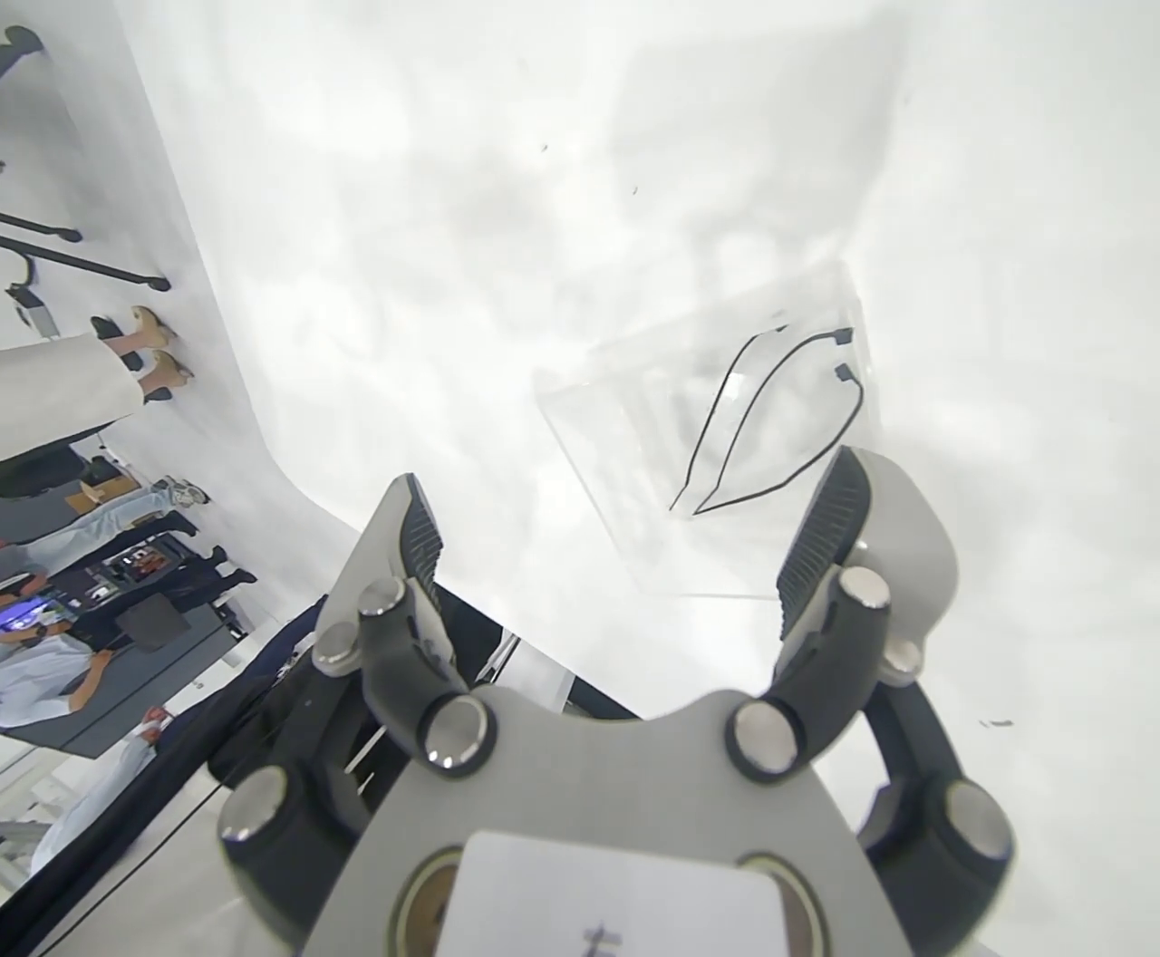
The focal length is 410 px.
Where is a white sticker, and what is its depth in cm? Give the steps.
Location: (526, 895)
Edges: (452, 894), (778, 894)
Size in the image = 778 - 452 = 326 px
Actual size: about 3.7 cm
Distance = focal length * actual size / size in the image = 410 * 3.7 / 326 = 4.7 cm
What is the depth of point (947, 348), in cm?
11.4
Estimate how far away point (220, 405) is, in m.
1.723
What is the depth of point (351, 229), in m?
0.174
